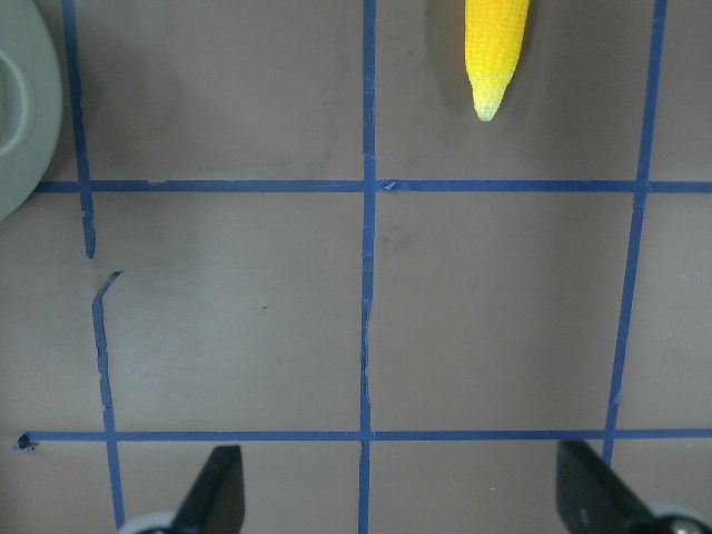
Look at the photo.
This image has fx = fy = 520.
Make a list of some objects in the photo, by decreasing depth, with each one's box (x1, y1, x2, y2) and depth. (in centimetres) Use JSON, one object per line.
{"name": "pale green plate", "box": [0, 0, 62, 219], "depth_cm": 38.5}
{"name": "yellow corn cob", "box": [465, 0, 530, 121], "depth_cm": 37.7}

